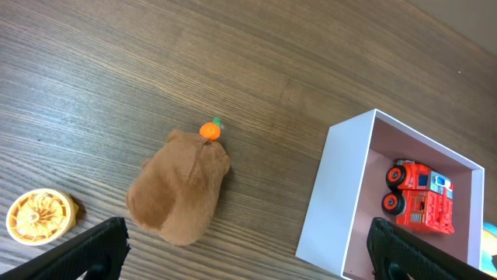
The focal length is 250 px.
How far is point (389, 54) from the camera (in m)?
0.46
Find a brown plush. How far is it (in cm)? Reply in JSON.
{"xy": [173, 194], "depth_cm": 21.8}
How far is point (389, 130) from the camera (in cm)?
32.5
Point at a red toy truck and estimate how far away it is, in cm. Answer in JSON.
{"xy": [418, 201], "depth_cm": 33.7}
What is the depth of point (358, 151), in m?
0.29
